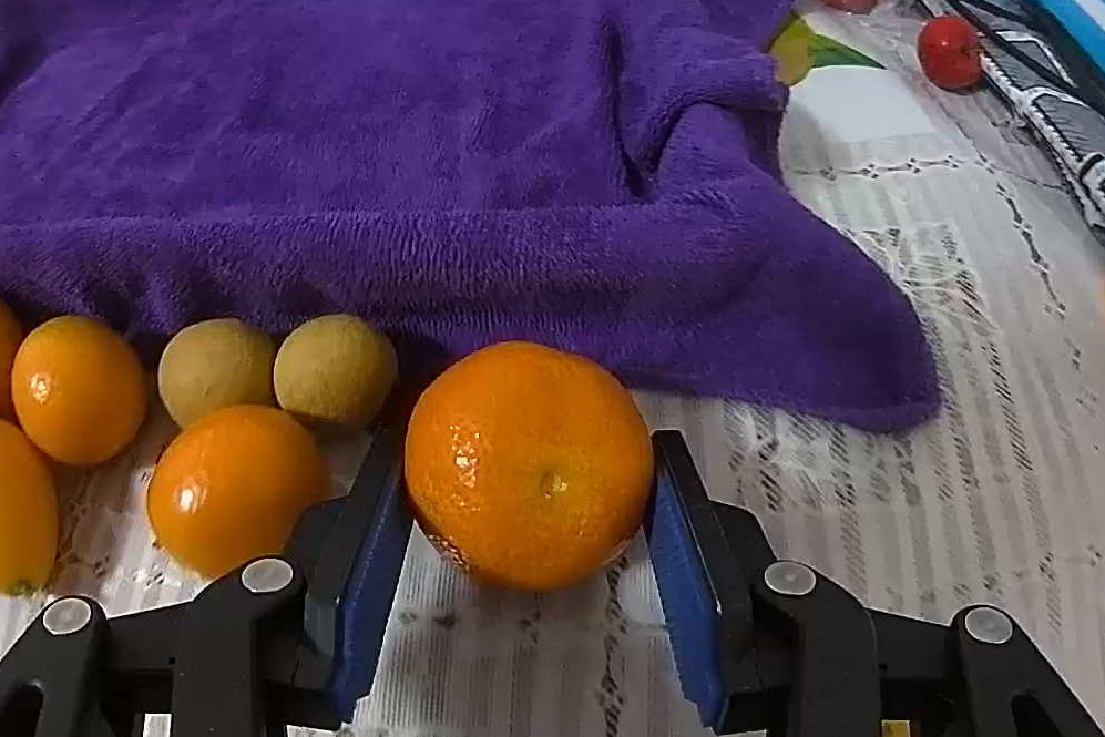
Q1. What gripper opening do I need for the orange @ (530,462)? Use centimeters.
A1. About 3.8 centimeters

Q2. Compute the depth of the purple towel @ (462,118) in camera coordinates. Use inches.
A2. About 7.7 inches

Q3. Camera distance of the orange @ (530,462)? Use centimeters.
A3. About 9.5 centimeters

